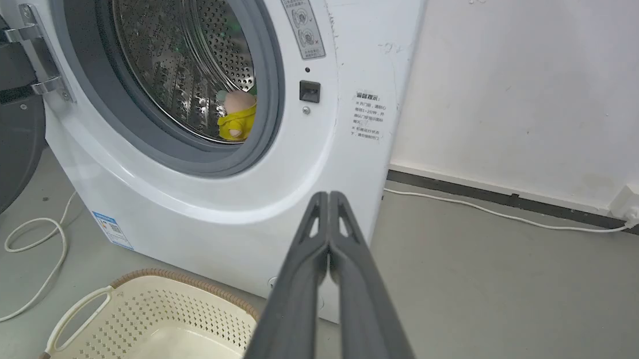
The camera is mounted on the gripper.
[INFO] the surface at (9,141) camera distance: 401 millimetres
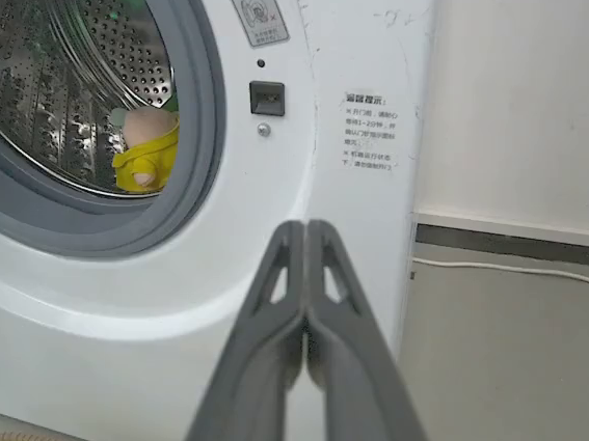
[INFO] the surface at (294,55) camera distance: 302 millimetres
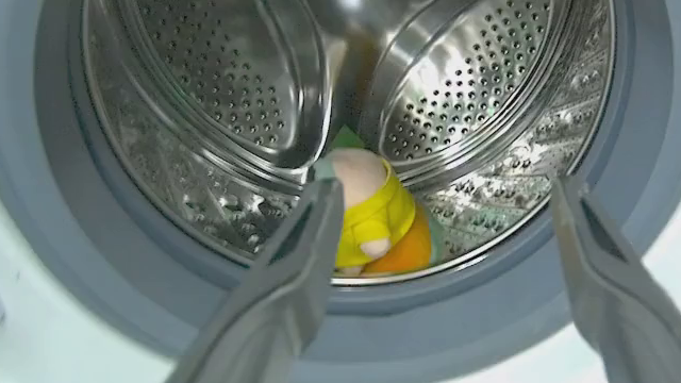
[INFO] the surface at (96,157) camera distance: 304 millimetres
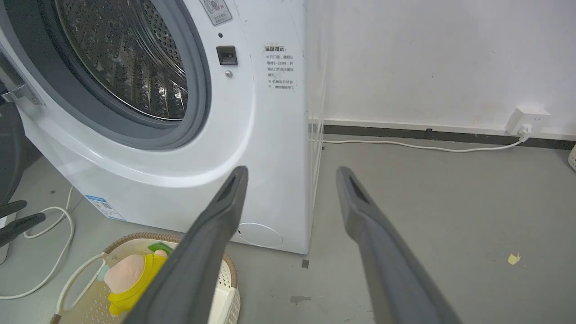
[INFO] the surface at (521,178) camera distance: 672 millimetres
